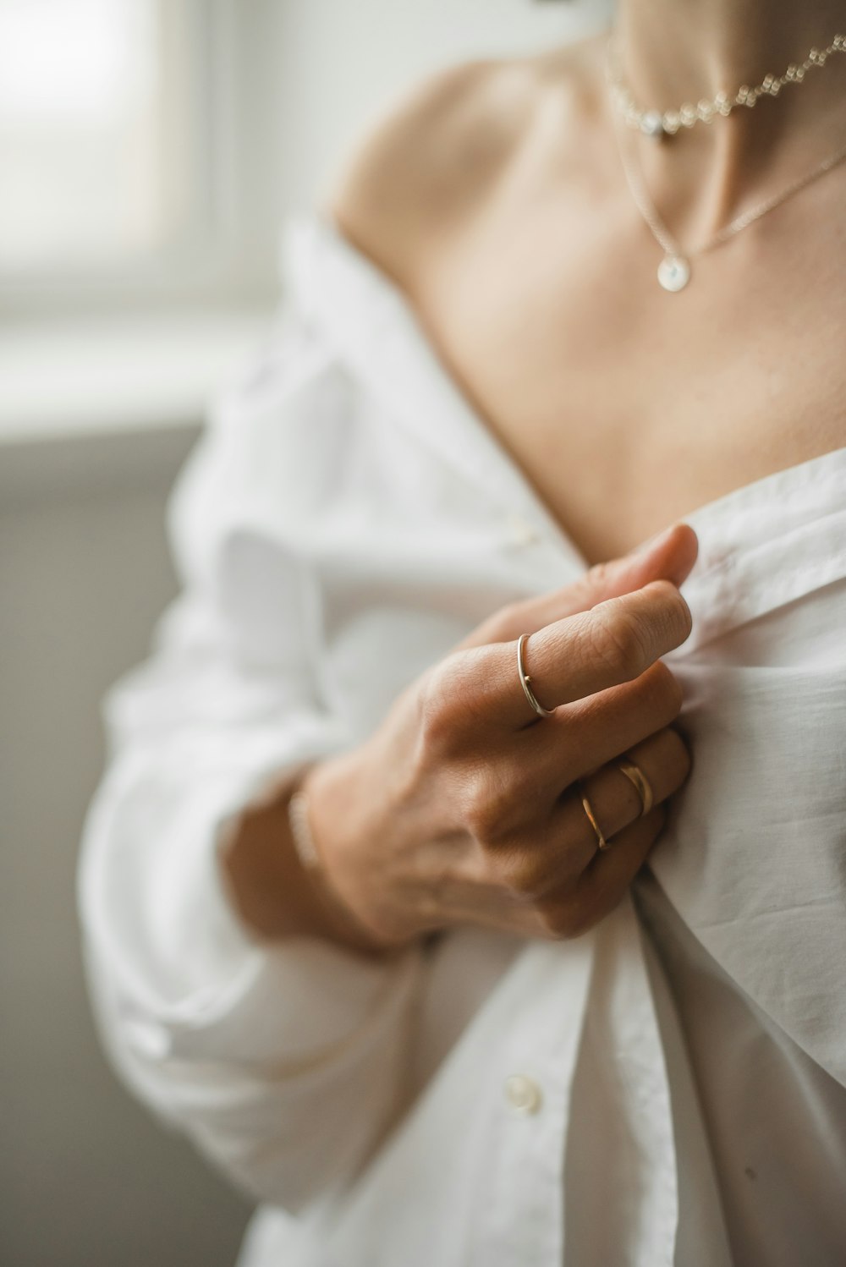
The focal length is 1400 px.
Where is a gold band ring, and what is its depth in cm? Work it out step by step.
Position in the image: (528, 679)
Endpoints: (517, 640), (540, 716)
Apparent span = √((540 − 517)² + (716 − 640)²) = 79 px
Actual span ≈ 1.9 cm
Distance from the camera = focal length × actual span ÷ apparent span = 1400 × 1.9 ÷ 79 = 33.7 cm
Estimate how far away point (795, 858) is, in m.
0.33
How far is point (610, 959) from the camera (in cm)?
37.5
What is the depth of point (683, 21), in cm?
37.4
